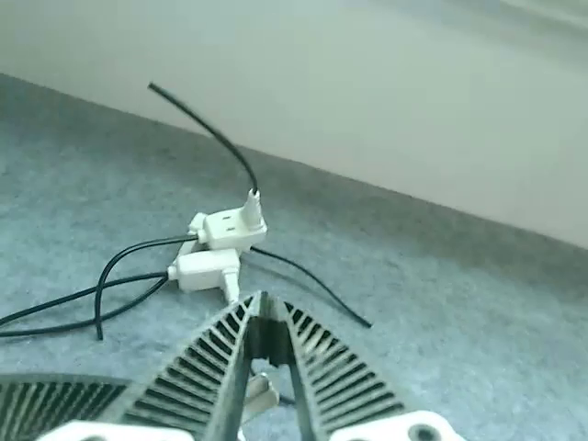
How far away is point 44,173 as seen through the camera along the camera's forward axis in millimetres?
388

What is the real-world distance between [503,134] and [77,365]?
45.4cm

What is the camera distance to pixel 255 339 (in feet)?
0.352

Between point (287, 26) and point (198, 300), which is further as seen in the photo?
point (287, 26)

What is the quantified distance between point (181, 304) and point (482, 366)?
0.851 ft

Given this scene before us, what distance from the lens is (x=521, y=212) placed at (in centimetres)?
52.0

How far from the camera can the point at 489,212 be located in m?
0.528

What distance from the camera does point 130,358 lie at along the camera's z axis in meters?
0.284

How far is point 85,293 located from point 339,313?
200 mm

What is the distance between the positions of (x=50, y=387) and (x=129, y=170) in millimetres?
340

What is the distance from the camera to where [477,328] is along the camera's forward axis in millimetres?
392

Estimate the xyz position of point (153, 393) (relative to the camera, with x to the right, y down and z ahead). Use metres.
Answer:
(-0.031, 0.035, 0.084)

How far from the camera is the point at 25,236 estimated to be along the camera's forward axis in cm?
33.2

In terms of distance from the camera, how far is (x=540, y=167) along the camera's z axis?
47.8cm

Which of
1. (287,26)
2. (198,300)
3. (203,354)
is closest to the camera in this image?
(203,354)

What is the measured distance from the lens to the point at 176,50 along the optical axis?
0.458 m

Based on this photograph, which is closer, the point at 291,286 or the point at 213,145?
the point at 291,286

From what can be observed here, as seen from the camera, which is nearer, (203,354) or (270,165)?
(203,354)

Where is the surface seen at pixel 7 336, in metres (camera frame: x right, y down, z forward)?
(-0.197, 0.076, 0.273)

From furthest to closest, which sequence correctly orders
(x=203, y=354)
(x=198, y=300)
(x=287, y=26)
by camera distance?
(x=287, y=26) > (x=198, y=300) > (x=203, y=354)

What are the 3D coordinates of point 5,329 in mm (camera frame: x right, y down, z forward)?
(-201, 73, 276)

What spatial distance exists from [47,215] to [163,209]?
93 mm

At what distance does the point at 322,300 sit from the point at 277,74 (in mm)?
253
